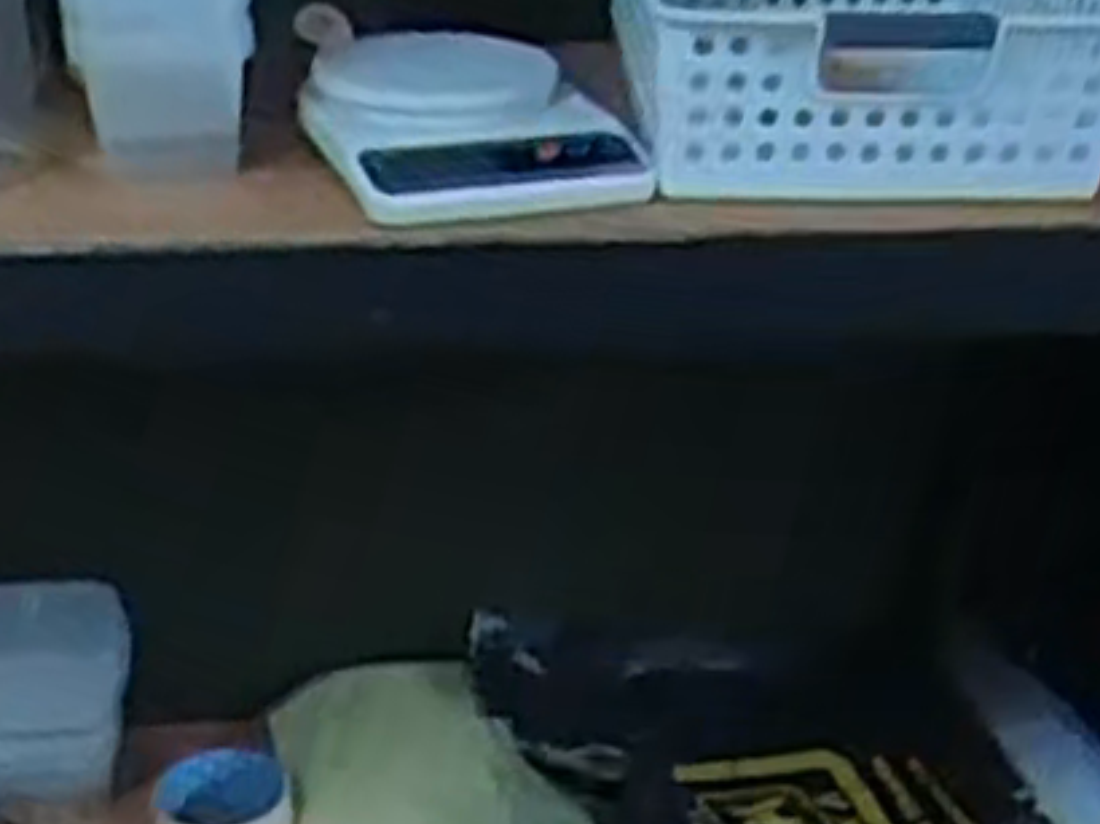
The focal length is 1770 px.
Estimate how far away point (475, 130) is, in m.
0.770
